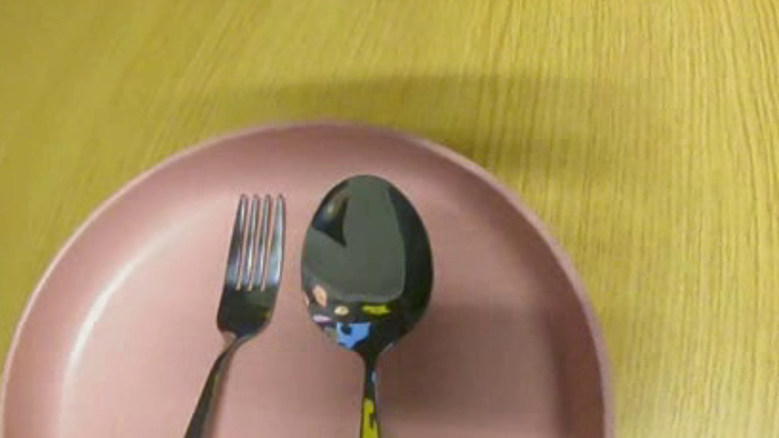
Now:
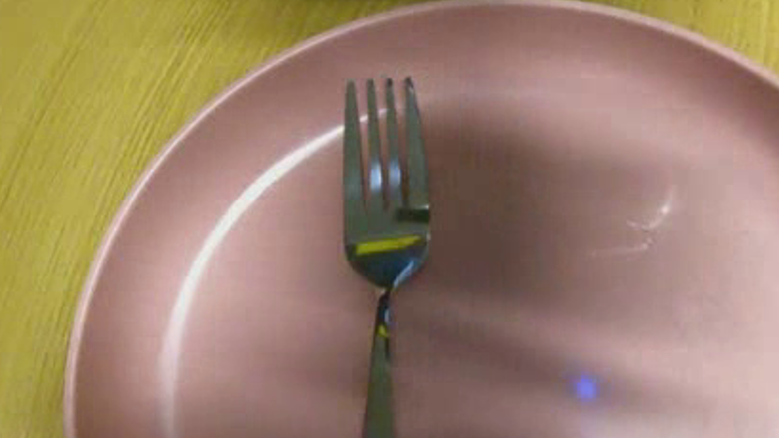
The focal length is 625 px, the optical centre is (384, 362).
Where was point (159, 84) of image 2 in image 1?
[47, 230]
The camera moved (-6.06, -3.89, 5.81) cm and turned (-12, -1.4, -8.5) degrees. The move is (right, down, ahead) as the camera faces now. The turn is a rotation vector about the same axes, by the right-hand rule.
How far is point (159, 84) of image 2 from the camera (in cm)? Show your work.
Match in image 1: (47, 230)
Lens distortion: too large to triangulate
Estimated depth ≈ 18.1 cm
